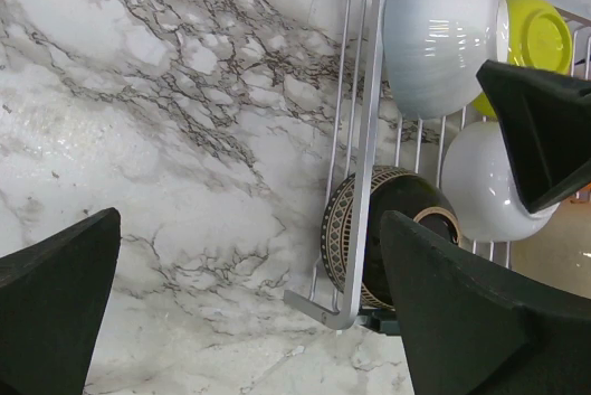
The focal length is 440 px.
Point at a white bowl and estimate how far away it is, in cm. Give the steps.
Location: (446, 25)
Edges: (383, 40), (507, 40)
Span in the image = 507 - 383 = 124 px
Real span ~ 8.4 cm
Distance from the camera = focal length * real span / span in the image = 440 * 8.4 / 124 = 29.8 cm
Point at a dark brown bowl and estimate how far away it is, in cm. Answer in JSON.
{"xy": [401, 190], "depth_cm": 31.2}
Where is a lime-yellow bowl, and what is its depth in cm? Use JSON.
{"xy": [540, 37], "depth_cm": 36.5}
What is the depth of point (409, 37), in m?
0.293
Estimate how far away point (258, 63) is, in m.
0.369
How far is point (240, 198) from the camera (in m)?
0.360
